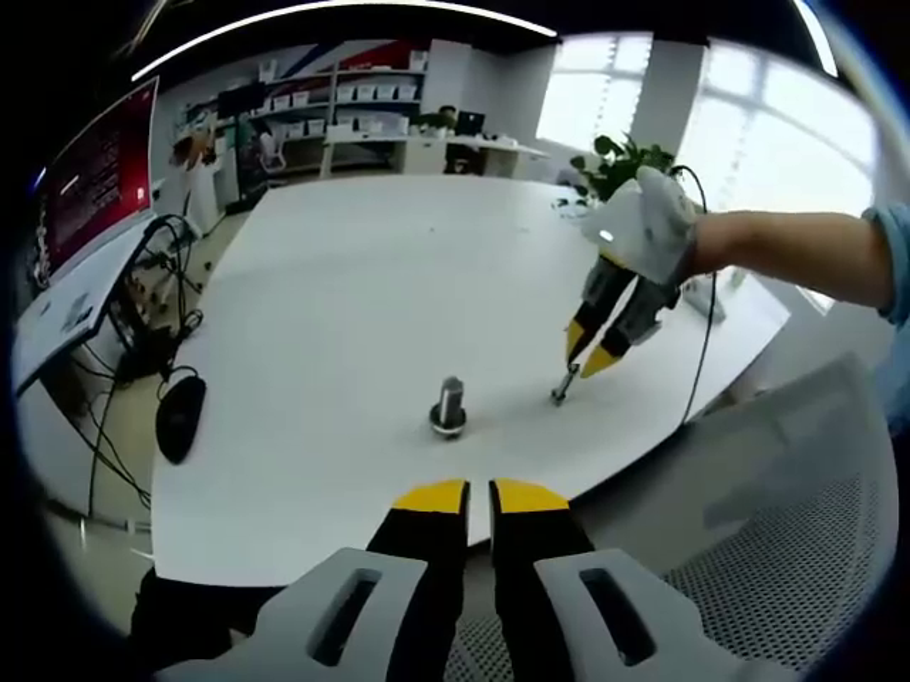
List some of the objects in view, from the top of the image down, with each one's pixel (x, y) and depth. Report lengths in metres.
- black computer monitor: [468, 124], 3.169 m
- green potted plant: [616, 164], 0.794 m

